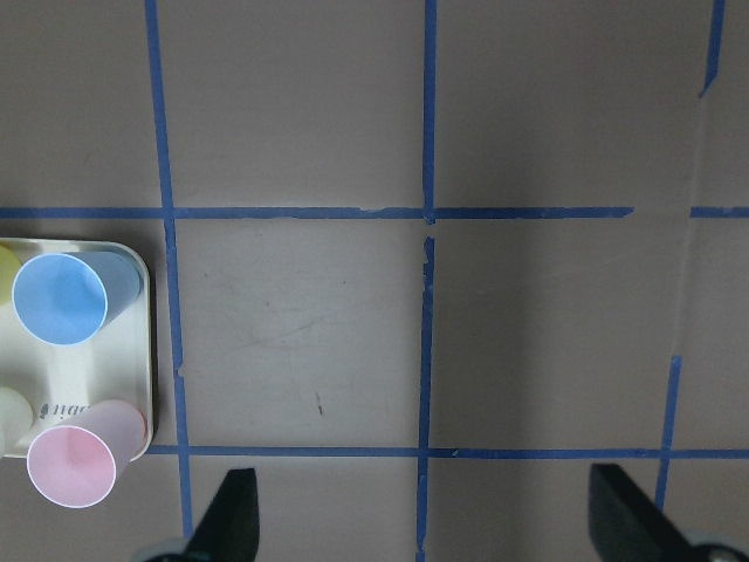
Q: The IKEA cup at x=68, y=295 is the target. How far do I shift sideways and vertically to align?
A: 29.1 centimeters left and 0.9 centimeters up, roughly.
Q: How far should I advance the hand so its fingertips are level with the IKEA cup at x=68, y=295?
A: 32.5 centimeters or so.
